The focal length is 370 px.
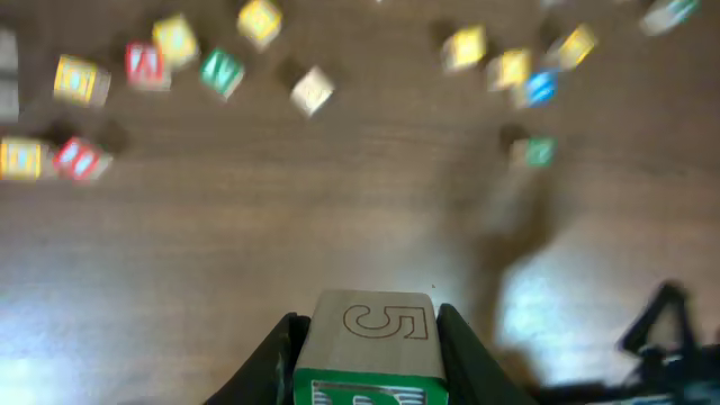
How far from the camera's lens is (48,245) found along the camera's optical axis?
370 millimetres

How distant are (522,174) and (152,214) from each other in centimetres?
43.9

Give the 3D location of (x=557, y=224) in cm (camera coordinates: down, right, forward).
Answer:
(2.9, 26.3, 48.5)

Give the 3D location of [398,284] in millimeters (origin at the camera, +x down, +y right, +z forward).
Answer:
(100, 47, 451)

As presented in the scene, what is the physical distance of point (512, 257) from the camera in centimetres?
47.7

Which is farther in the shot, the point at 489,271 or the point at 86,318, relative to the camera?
the point at 489,271

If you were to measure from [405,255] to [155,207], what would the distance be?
28.6cm

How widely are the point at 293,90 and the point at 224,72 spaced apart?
68 mm

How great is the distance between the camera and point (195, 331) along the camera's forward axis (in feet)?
1.341

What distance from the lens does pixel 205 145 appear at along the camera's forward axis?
1.278 feet

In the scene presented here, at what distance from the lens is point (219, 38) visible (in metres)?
0.381

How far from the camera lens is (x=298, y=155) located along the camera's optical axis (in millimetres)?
410

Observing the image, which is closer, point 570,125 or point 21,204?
point 21,204

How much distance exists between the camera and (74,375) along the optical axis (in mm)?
389

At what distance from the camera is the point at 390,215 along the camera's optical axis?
43.9cm

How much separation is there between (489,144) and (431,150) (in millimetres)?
78

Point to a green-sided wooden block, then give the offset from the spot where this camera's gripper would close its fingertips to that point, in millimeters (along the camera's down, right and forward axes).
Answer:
[371, 321], offset (-7, 3, -12)

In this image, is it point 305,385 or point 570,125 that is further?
point 570,125
